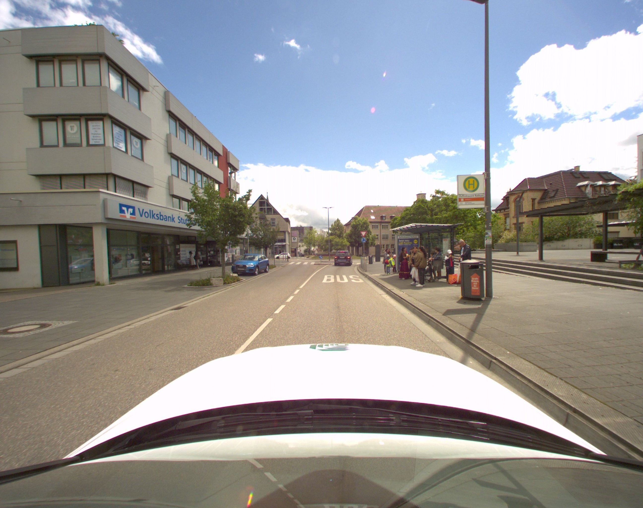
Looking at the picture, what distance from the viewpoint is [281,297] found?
27.8ft

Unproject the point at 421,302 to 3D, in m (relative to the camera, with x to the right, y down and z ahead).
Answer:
(2.55, 1.32, 6.41)

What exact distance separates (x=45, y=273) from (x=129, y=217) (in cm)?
424

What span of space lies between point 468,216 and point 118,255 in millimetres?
28669

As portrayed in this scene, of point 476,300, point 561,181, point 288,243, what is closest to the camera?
point 476,300

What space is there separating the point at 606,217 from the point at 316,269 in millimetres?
18581

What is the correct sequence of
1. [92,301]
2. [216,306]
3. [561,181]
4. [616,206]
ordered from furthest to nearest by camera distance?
[561,181], [616,206], [92,301], [216,306]

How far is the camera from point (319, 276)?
15284 millimetres

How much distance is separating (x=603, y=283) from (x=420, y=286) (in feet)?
17.3

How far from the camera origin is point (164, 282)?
12754 millimetres

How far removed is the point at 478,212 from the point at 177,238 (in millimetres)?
28988

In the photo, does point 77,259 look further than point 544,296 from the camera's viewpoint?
Yes

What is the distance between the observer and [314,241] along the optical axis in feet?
258

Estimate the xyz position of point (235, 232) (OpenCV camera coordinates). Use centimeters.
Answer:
(-532, -117, 1407)

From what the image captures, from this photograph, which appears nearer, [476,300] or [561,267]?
[476,300]

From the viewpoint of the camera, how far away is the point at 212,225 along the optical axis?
1263 centimetres

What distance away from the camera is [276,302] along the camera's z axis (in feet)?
24.9

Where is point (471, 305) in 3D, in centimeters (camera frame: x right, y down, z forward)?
(349, 126, 575)

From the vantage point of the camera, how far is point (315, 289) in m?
10.2

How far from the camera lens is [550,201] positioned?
1352 inches

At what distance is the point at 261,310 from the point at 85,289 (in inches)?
375

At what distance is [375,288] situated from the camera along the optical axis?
1053 cm
